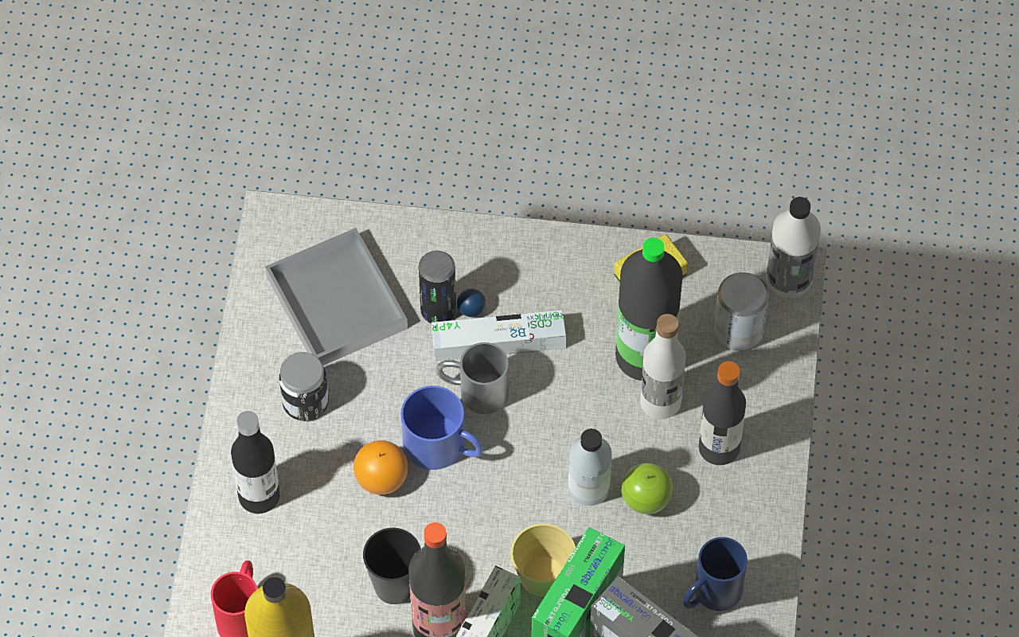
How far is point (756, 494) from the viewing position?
4.559m

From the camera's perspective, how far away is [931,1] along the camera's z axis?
19.923 ft

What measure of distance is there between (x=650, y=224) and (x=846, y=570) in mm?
770

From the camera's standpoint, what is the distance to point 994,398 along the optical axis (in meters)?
5.650

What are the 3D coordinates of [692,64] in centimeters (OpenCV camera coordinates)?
(34.5, -47.9, 600.1)

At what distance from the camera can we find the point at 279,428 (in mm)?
4611

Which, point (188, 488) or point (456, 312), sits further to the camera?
point (188, 488)

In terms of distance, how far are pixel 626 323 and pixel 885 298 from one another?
1325mm

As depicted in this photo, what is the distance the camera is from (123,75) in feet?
19.652

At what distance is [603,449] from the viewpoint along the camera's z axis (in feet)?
14.599

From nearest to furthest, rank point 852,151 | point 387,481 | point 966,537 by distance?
point 387,481 → point 966,537 → point 852,151

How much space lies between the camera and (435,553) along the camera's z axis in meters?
4.219

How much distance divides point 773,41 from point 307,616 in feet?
7.159

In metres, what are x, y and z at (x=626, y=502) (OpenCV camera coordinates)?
(0.166, 0.261, 4.517)

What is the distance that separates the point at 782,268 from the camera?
4.652 m

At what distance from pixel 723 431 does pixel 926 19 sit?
1.794m

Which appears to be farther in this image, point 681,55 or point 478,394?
point 681,55

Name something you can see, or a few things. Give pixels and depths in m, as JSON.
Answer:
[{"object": "ball", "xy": [471, 302], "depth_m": 4.669}]
